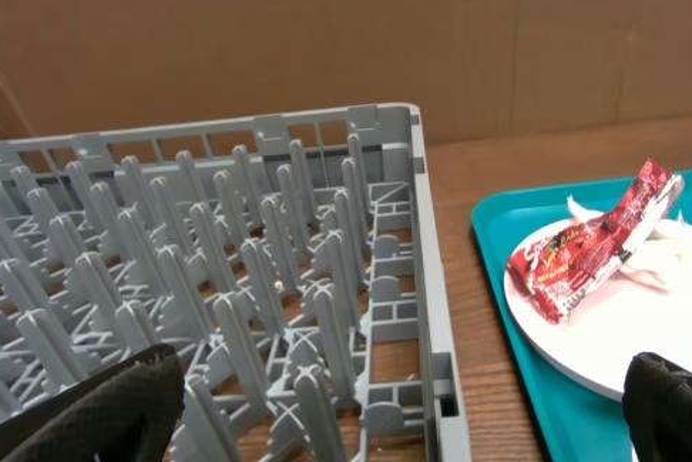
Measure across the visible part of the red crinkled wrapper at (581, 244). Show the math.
Actual size ≈ 13.0 cm
Endpoints: (529, 295), (661, 167)
Size in pixels = sqrt((661 - 529)^2 + (295 - 167)^2) = 184 px
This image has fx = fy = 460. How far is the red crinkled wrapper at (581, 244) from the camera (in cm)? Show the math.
Depth = focal length * actual size / size in pixels = 460 * 13.0 / 184 = 32.5 cm
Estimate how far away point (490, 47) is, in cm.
56.1
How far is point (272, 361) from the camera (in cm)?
29.5
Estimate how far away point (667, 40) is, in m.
0.57
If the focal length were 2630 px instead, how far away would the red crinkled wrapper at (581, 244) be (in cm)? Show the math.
Depth = focal length * actual size / size in pixels = 2630 * 13.0 / 184 = 185.8 cm
